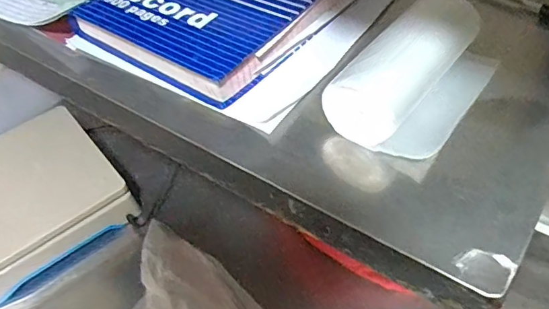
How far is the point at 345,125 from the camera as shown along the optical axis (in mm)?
299

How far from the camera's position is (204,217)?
665 mm

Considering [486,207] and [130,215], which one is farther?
[130,215]

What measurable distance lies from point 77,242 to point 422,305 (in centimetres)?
42.1

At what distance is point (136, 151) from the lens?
756 mm

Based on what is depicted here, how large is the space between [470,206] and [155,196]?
1.596ft

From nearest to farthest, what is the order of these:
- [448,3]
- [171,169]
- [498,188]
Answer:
1. [498,188]
2. [448,3]
3. [171,169]

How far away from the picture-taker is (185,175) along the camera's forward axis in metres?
0.69

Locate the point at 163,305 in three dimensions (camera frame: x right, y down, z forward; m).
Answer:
(-0.113, 0.154, 0.515)

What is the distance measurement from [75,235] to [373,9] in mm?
445

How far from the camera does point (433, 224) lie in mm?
274

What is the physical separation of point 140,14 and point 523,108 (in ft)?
0.97

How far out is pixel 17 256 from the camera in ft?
1.89

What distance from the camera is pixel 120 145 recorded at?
2.495 feet

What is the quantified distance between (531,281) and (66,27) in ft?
1.80

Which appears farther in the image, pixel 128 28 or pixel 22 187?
pixel 22 187

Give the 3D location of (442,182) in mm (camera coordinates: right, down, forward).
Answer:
(103, 16, 292)

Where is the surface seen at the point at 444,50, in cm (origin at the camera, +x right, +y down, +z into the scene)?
(11.4, -7.0, 31.2)

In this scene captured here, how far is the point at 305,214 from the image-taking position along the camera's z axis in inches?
11.81

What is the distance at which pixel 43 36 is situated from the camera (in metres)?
0.42

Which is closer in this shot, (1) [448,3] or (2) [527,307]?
(1) [448,3]

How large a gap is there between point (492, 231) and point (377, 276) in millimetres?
318

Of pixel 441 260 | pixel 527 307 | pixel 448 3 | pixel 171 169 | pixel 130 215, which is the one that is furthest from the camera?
pixel 171 169
